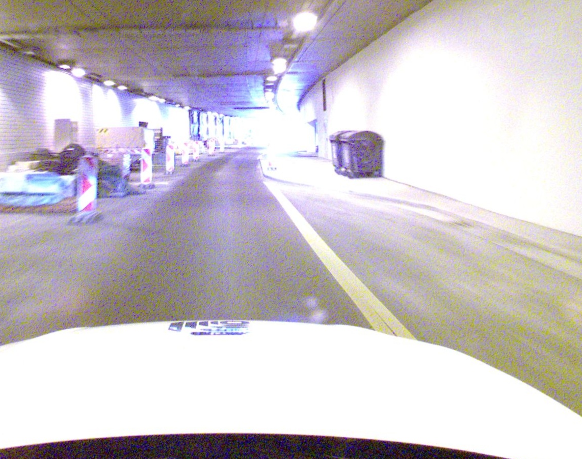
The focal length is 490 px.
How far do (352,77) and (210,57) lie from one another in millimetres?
5601

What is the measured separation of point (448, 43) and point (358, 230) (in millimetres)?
5008

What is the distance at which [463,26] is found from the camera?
988cm

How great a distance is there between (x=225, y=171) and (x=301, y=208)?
1125 cm

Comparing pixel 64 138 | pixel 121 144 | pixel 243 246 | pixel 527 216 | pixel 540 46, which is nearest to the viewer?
pixel 243 246

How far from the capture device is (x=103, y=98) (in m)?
24.2

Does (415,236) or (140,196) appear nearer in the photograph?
(415,236)

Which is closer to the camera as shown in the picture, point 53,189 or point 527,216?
point 527,216

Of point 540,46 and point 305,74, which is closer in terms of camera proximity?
point 540,46

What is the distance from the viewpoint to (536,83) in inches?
312

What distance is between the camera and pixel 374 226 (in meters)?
8.70

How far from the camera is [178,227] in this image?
8255 mm

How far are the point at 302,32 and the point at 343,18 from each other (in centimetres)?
169

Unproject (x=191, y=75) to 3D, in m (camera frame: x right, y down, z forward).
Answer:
(-4.82, -7.21, 22.51)

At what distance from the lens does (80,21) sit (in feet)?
35.9

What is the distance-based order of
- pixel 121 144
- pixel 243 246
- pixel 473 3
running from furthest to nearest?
1. pixel 121 144
2. pixel 473 3
3. pixel 243 246

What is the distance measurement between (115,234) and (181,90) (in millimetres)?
24848

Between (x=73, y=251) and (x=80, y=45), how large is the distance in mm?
10462

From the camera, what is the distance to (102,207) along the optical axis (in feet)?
33.0

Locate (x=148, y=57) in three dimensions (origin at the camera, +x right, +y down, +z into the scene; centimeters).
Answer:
(-533, -619, 1696)

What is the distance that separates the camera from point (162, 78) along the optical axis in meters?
23.3

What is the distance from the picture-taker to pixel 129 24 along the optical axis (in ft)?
38.1

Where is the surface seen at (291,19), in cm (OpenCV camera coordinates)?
(-1, -526, 1211)
